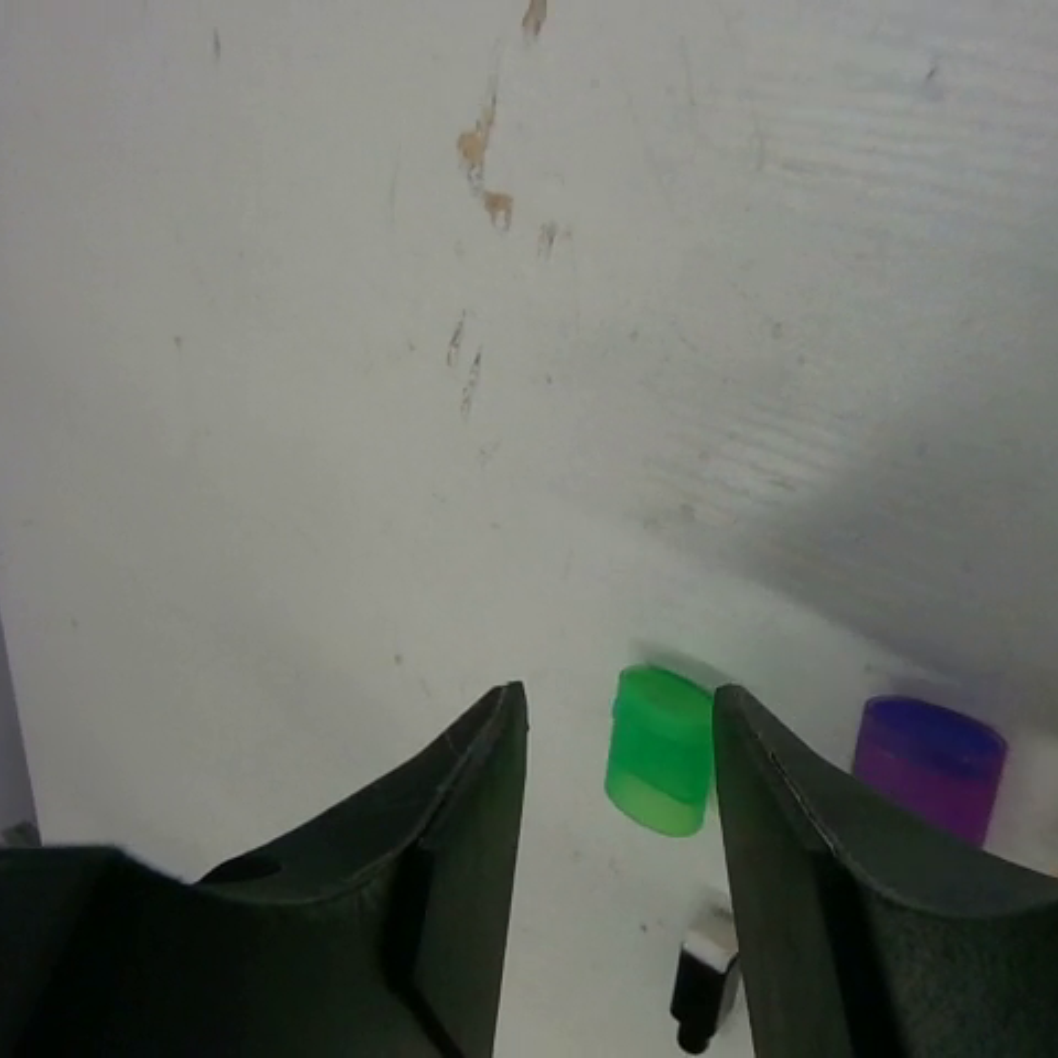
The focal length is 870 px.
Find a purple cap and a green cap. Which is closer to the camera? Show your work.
Purple cap: at (924, 754), depth ≈ 15.5 cm
Green cap: at (660, 750), depth ≈ 19.0 cm
Compare the depths: 15.5 < 19.0
Closer to the camera: purple cap
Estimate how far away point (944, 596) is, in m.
0.158
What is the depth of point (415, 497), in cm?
23.3
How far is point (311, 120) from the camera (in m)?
0.216
